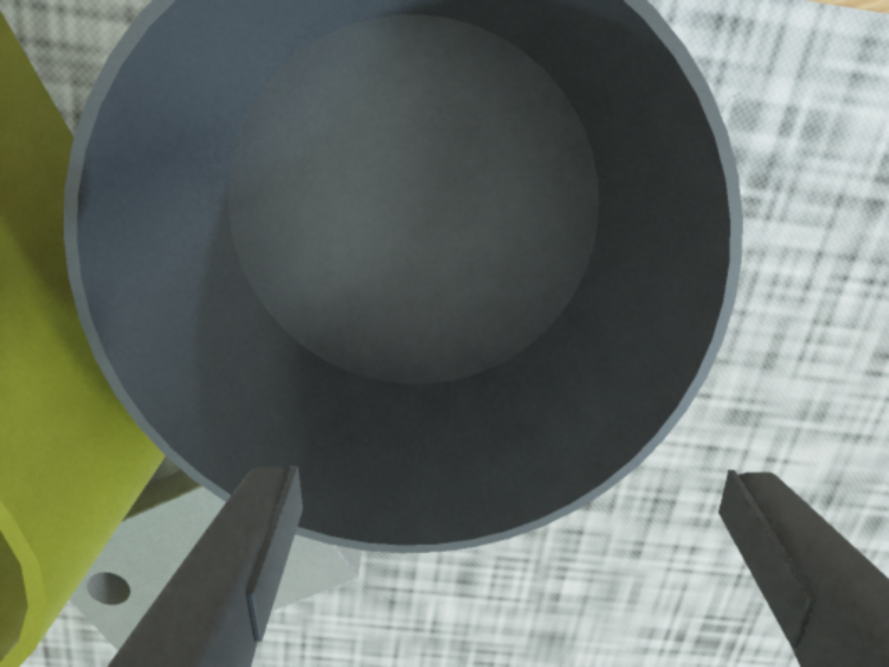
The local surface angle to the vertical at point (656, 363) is 4°.
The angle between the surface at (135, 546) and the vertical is 90°.
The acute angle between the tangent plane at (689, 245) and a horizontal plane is 85°.
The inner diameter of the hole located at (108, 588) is 0.014 m.
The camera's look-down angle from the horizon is 67°.
